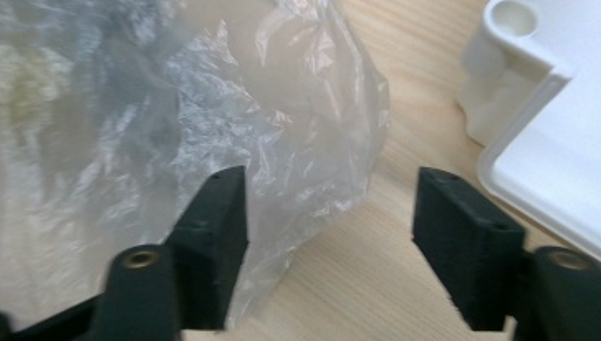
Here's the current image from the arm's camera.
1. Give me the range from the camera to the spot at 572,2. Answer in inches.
Roughly 8.7 inches.
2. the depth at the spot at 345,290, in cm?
About 17.1 centimetres.
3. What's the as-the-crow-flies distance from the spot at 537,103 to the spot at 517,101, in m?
Roughly 0.019 metres.
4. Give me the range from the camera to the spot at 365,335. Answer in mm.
Somewhere near 164 millimetres.
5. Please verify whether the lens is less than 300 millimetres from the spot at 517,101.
Yes.
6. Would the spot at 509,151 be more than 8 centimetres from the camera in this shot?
Yes.
